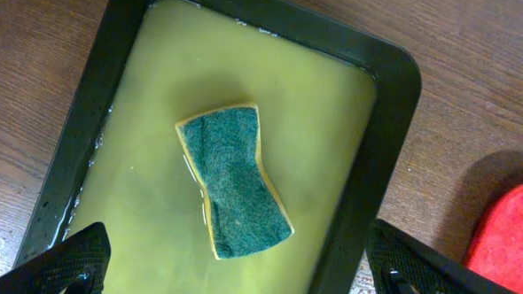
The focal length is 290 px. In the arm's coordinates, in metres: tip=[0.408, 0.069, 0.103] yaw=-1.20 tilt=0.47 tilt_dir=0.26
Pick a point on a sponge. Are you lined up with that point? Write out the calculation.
Sponge: pixel (248, 222)
Going straight down, the gripper lands at: (230, 193)
Error right in the picture: about 0.011 m
Error up in the picture: about -0.018 m
Picture right, in the arm's axes = (cos(yaw), sin(yaw)) = (cos(-1.20), sin(-1.20)) = (0.362, -0.932)
Picture up, in the arm's axes = (-sin(yaw), cos(yaw)) = (0.932, 0.362)
Move = error right * picture right + error up * picture up = 0.011 * (0.362, -0.932) + (-0.018) * (0.932, 0.362) = (-0.013, -0.017) m
Target = tip + move = (0.408, 0.069) + (-0.013, -0.017) = (0.395, 0.052) m
Length of the move = sqrt((-0.013)^2 + (-0.017)^2) = 0.021 m
Lined up (within 0.02 m)? 0.021 >= 0.02, so no
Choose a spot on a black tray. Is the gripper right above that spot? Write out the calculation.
Black tray: pixel (248, 4)
Going straight down, the gripper lands at: (230, 193)
Error right in the picture: about 0.010 m
Error up in the picture: about 0.120 m
Picture right, in the arm's axes = (cos(yaw), sin(yaw)) = (cos(-1.20), sin(-1.20)) = (0.362, -0.932)
Picture up, in the arm's axes = (-sin(yaw), cos(yaw)) = (0.932, 0.362)
Move = error right * picture right + error up * picture up = 0.010 * (0.362, -0.932) + 0.120 * (0.932, 0.362) = (0.115, 0.034) m
Target = tip + move = (0.408, 0.069) + (0.115, 0.034) = (0.523, 0.103) m
Length of the move = sqrt(0.115^2 + 0.034^2) = 0.120 m
Lined up (within 0.02 m)? 0.120 >= 0.02, so no
